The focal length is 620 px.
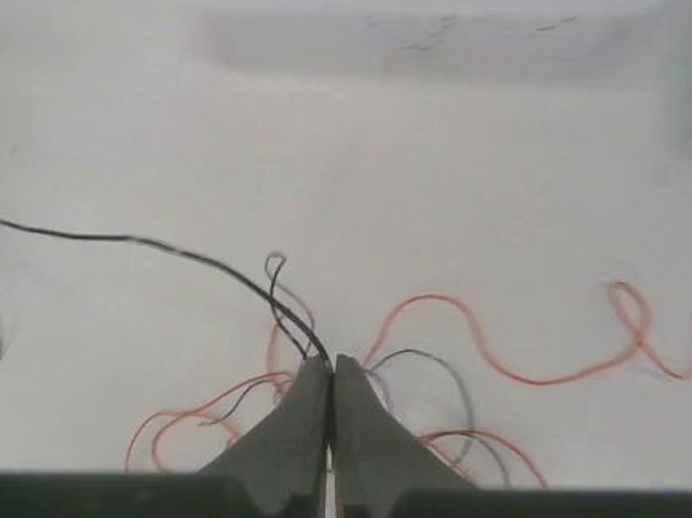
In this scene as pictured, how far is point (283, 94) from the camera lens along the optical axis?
1.698ft

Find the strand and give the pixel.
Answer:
(109,238)

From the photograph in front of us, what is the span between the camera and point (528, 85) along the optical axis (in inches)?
18.65

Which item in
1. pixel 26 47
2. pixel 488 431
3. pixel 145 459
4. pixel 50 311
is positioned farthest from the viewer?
pixel 26 47

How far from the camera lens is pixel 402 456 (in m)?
0.086

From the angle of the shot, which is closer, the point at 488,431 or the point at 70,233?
the point at 488,431

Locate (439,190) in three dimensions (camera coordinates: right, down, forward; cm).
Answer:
(6.8, -5.0, 46.2)

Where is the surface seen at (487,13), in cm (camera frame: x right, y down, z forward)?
(8.4, -14.7, 38.5)

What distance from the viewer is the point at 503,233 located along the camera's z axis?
442 mm

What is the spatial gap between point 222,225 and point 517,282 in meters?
0.227

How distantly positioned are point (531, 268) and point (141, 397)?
0.299m

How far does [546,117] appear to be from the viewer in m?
0.463

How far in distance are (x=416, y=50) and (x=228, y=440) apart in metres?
0.330

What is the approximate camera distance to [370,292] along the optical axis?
0.447 m

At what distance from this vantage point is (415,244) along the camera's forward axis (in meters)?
0.452

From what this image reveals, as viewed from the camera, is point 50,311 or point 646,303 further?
point 50,311

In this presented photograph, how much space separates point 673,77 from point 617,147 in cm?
6.6

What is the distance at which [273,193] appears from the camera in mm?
490
